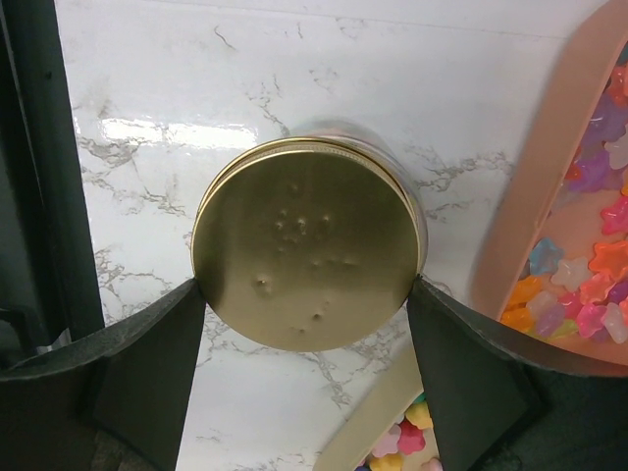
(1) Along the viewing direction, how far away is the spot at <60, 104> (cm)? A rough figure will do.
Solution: roughly 20 centimeters
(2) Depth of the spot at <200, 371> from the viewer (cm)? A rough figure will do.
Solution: roughly 26 centimeters
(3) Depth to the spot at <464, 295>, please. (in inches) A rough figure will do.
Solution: roughly 9 inches
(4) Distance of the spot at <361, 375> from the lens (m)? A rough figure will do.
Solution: roughly 0.26 meters
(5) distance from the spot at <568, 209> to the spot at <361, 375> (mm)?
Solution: roughly 159 millimeters
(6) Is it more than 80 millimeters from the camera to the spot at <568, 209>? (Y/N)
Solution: Y
